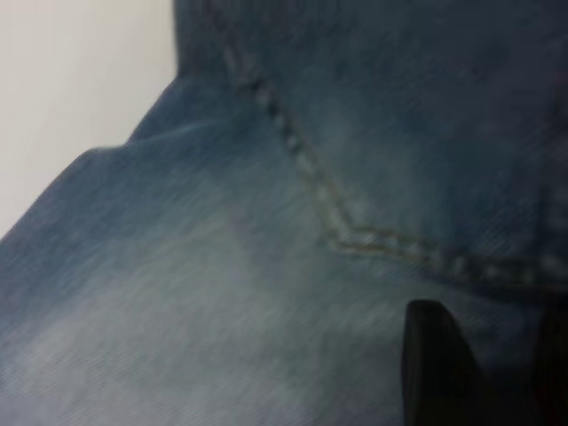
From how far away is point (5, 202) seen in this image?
0.721 feet

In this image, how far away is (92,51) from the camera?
239 mm

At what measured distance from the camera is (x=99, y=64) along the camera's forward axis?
235 millimetres

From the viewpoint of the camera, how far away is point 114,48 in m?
0.235

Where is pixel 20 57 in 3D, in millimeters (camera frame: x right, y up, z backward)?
(-122, 74, -250)

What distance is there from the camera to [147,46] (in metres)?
0.230

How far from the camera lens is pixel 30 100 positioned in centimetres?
23.9

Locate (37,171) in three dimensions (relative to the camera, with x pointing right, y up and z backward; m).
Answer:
(-0.102, 0.019, -0.223)

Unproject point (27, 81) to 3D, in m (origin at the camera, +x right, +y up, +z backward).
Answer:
(-0.117, 0.062, -0.244)

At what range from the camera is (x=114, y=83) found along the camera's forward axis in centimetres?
22.8

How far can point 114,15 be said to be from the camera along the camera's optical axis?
24.2cm

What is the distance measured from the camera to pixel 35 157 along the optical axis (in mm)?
226
